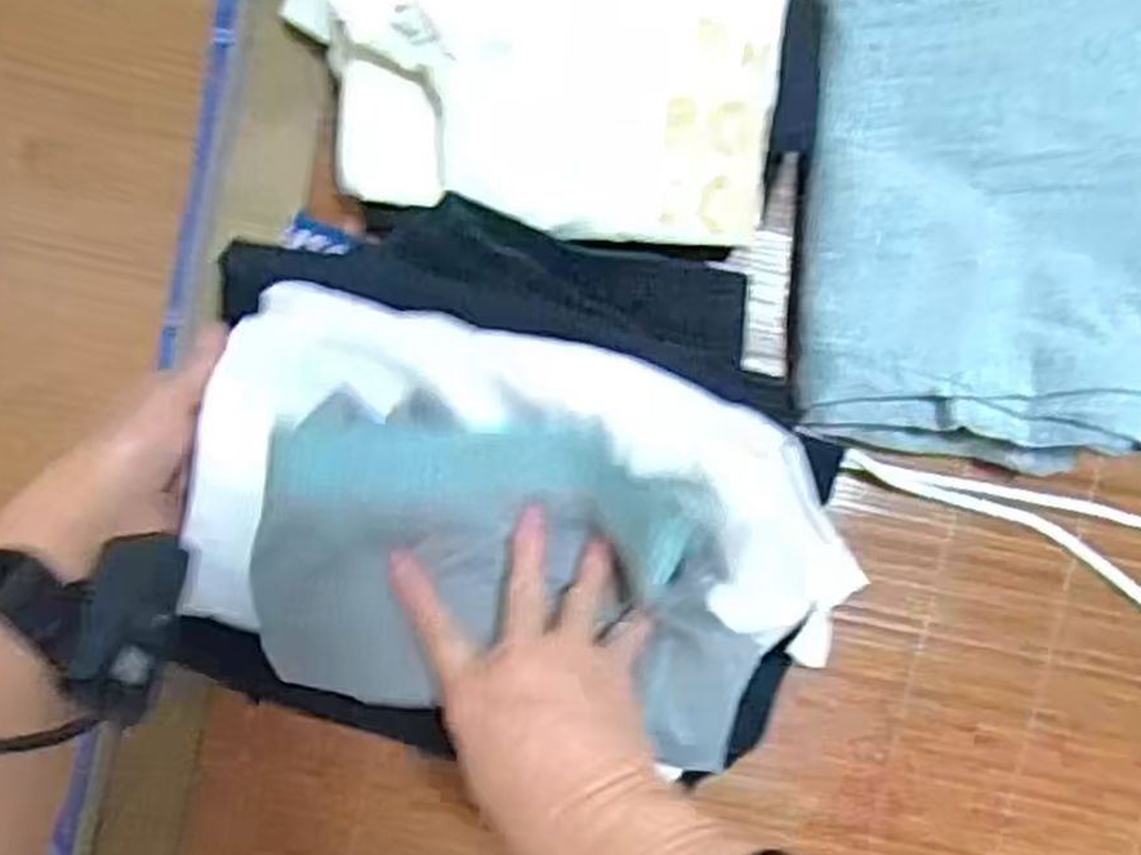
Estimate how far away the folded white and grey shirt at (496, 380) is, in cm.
46.3
